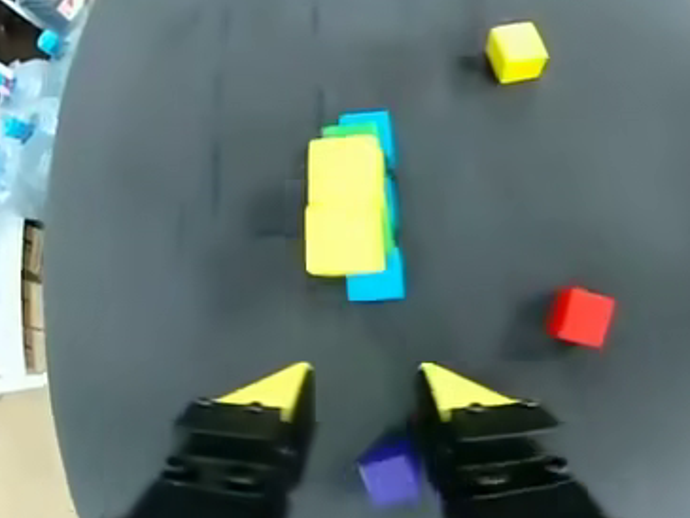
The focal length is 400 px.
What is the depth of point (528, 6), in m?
0.272
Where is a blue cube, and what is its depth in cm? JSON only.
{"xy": [369, 286], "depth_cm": 22.3}
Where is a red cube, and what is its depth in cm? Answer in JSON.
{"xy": [579, 318], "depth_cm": 20.3}
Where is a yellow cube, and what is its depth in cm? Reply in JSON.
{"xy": [343, 237], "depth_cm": 17.1}
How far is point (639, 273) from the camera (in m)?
0.226
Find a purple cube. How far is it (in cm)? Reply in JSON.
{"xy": [390, 473], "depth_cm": 20.3}
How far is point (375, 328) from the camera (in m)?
0.249
